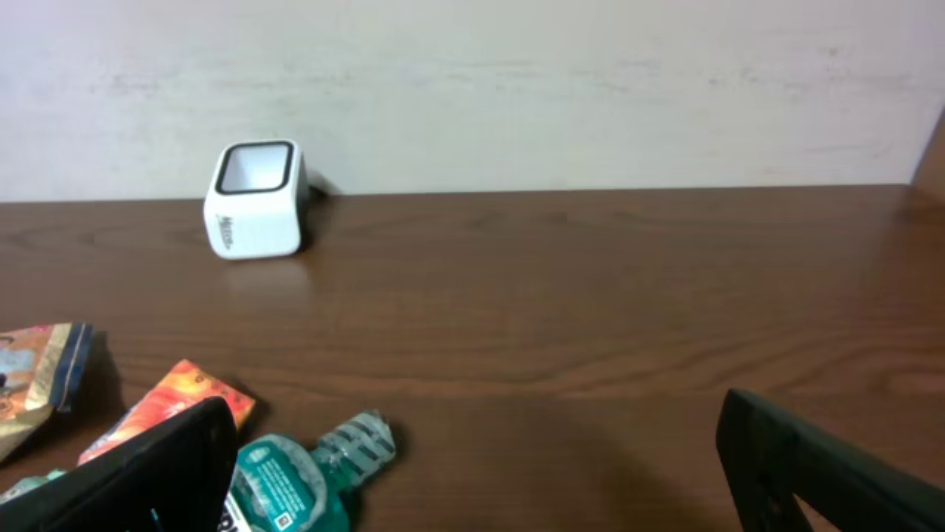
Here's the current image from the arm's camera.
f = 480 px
- Starting from the current fingertip position, how should the arm move in the gripper frame to reach the blue Listerine bottle?
- Left 0.084 m; down 0.114 m; forward 0.089 m.
- Estimate how much forward motion is left before the fingertips draw level with the snack bag seen at column 45, row 349.
- Roughly 0.186 m.
- Would moving the gripper 0.07 m in its pointing direction leave it still before the orange snack pack seen at column 185, row 386?
- Yes.
- Relative to where the hand is now, is the orange snack pack seen at column 185, row 386 left or right?
- Left.
- Is the snack bag seen at column 45, row 349 further left than the gripper is?
- Yes.
